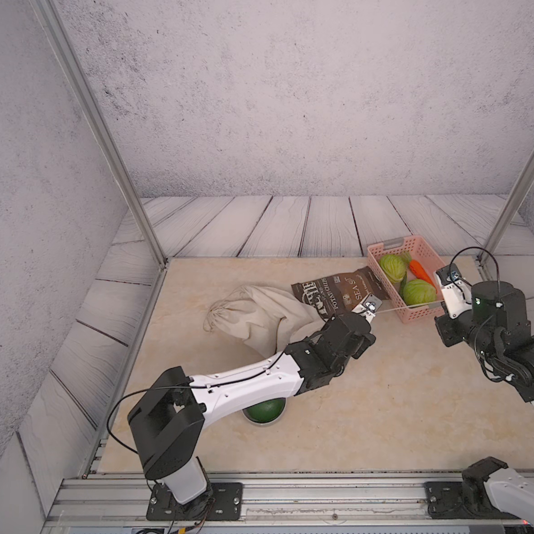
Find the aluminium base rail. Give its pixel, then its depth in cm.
(346, 498), 75.8 cm
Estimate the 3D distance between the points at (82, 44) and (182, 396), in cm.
82.5
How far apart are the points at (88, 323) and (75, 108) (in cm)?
52.5
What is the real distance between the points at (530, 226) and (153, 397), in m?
1.097
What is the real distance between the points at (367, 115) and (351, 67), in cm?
12.5
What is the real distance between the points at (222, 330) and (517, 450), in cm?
80.6
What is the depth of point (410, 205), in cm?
110.0
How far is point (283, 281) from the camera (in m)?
1.182
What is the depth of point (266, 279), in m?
1.187
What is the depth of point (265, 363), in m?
0.548
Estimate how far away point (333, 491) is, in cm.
76.3
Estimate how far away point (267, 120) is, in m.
0.906
